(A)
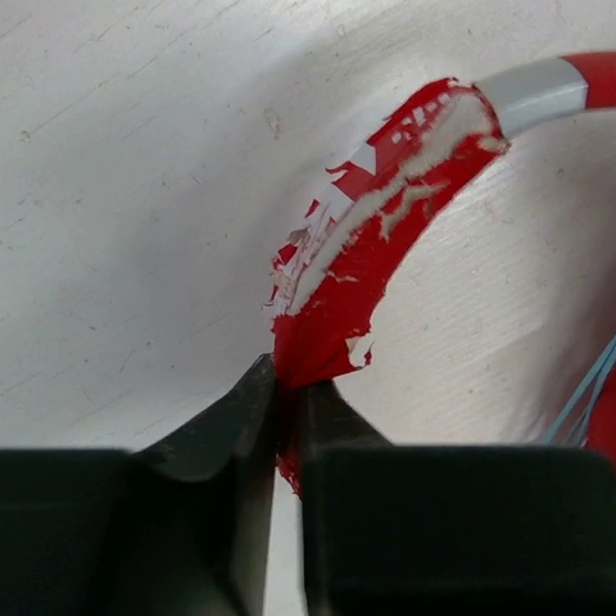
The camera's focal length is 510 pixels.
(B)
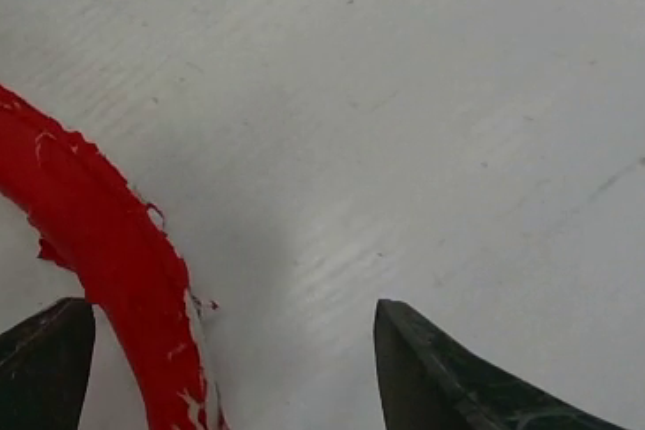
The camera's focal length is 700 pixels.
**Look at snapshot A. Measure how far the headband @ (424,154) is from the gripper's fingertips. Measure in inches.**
3.0 in in a straight line.

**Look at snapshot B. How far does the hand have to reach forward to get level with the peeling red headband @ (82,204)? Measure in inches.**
0.8 in forward.

